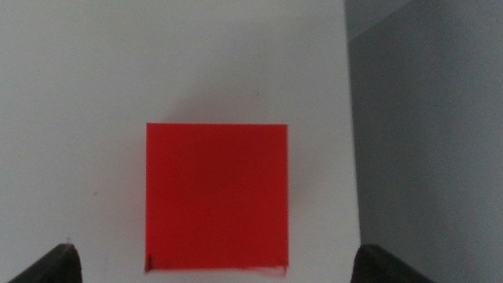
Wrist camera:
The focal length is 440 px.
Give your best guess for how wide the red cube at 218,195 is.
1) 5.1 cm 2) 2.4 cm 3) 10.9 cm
1
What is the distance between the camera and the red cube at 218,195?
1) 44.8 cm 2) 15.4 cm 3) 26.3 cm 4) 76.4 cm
2
